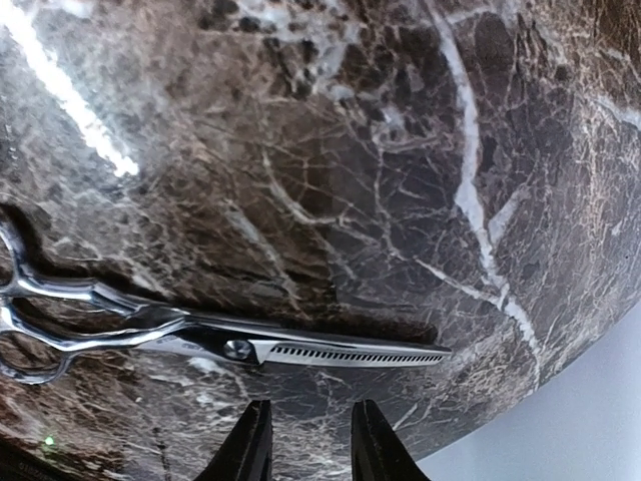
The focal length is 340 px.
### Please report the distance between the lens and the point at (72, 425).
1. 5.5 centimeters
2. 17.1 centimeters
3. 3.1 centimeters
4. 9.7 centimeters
4

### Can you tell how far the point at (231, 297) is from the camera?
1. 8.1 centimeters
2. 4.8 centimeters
1

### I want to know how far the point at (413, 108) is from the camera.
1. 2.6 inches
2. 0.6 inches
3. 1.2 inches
1

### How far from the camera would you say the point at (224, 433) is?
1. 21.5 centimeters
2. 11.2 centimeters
2

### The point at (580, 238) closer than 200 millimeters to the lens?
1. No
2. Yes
2

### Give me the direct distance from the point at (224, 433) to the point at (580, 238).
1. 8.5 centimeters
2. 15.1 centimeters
2

